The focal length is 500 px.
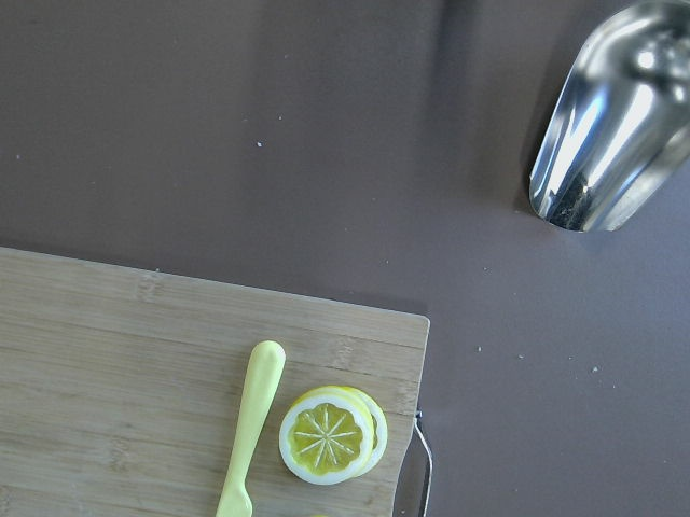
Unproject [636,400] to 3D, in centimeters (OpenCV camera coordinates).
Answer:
(19.9, 9.8, 34.1)

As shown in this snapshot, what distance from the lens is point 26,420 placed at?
32.1cm

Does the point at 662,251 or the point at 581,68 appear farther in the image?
the point at 662,251

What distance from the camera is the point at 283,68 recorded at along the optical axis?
34.2 centimetres

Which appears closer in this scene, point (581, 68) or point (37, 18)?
point (581, 68)

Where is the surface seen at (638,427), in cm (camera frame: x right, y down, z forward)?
(20.0, 11.7, 34.1)

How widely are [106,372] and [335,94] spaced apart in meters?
0.239

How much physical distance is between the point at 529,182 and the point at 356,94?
0.428ft

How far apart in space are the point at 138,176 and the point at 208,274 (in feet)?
0.272

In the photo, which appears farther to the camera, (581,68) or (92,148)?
(92,148)

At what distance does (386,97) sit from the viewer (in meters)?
0.342

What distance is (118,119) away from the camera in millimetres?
342

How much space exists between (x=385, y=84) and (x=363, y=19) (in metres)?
0.047

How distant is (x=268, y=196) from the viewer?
13.44 inches

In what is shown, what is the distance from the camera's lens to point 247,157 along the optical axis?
342mm

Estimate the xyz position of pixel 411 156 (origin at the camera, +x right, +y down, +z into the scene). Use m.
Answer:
(0.045, -0.069, 0.342)

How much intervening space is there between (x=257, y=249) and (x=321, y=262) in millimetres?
45

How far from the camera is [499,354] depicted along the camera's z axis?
34.1 centimetres

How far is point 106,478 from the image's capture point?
32.0 cm

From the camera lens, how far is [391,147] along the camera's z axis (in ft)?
1.121

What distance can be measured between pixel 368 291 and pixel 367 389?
65mm
